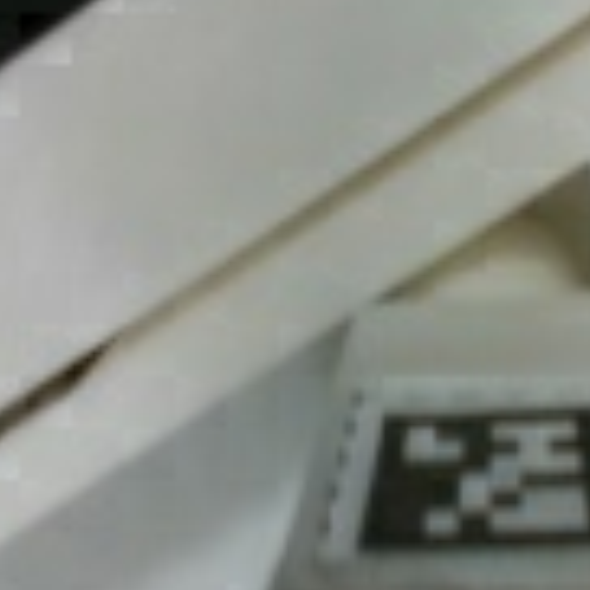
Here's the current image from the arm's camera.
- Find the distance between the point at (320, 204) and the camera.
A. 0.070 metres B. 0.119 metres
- B
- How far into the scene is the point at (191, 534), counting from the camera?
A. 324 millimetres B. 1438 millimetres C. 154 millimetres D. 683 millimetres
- C
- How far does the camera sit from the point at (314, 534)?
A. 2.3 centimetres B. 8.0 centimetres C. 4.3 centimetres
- B
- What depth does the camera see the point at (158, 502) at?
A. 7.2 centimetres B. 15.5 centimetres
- B
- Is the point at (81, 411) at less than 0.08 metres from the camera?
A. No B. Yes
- A
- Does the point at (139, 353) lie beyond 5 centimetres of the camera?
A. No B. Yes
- B
